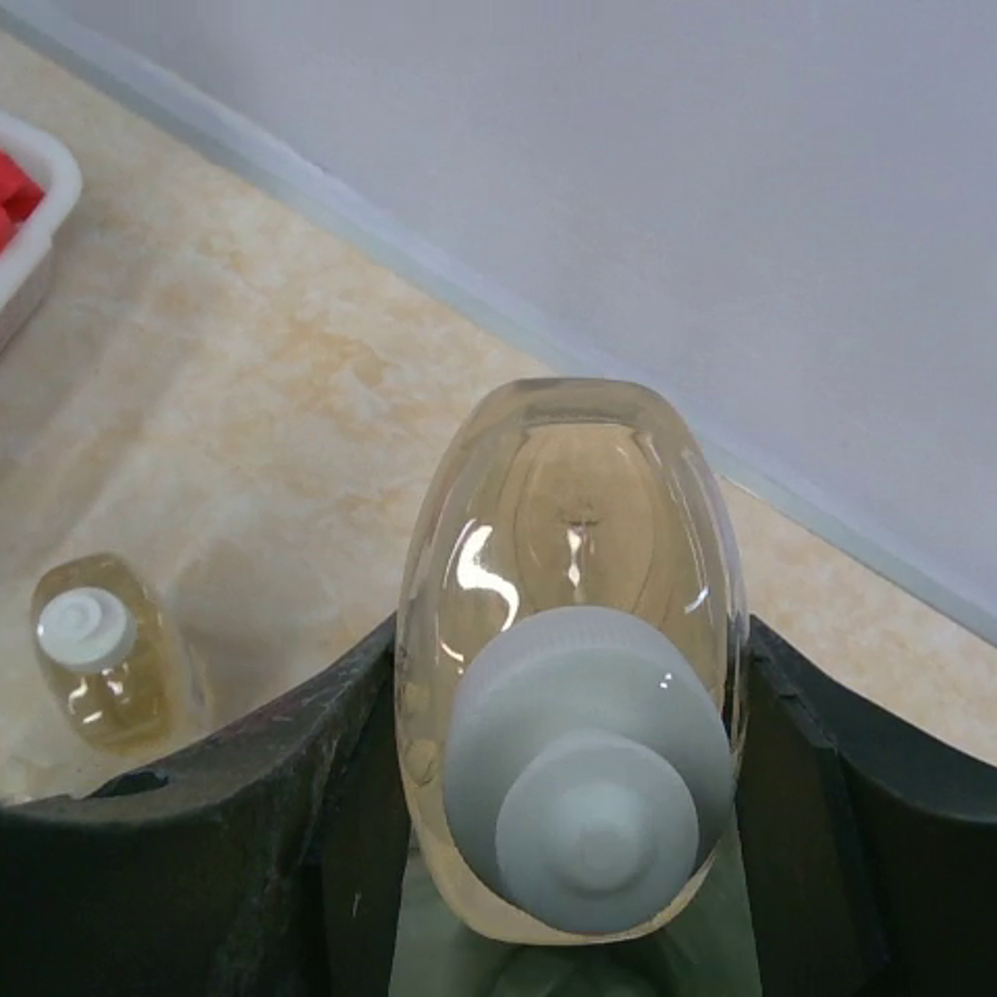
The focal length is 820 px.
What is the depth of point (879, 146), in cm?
41.9
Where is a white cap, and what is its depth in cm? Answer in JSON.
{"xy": [86, 624], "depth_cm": 30.1}
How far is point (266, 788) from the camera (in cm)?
7.2
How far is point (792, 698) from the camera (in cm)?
10.1
